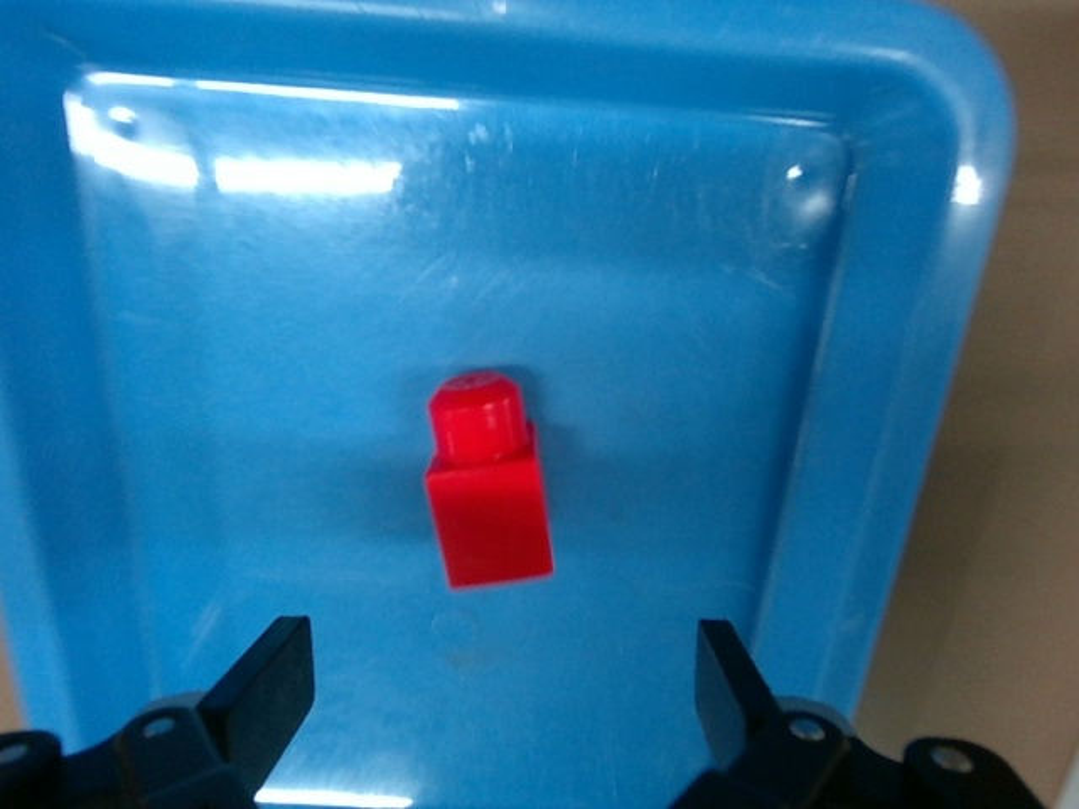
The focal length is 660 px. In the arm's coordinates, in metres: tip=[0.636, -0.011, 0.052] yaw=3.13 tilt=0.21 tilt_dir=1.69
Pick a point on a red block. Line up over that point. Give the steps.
Red block: at (488, 514)
Spot straight below the gripper: (506, 589)
Offset right in the image ≈ -0.004 m
Offset up in the image ≈ 0.025 m
Image right, in the arm's axes = (cos(yaw), sin(yaw)) = (cos(3.13), sin(3.13)) = (-1.000, 0.012)
Image up, in the arm's axes = (-sin(yaw), cos(yaw)) = (-0.012, -1.000)
Move = offset right * image right + offset up * image up = -0.004 * (-1.000, 0.012) + 0.025 * (-0.012, -1.000) = (0.004, -0.025) m
Goal = tip + move = (0.636, -0.011) + (0.004, -0.025) = (0.640, -0.036) m
Distance to move = sqrt(0.004^2 + (-0.025)^2) = 0.025 m
Already lined up (within 0.02 m)? 0.025 >= 0.02, so no
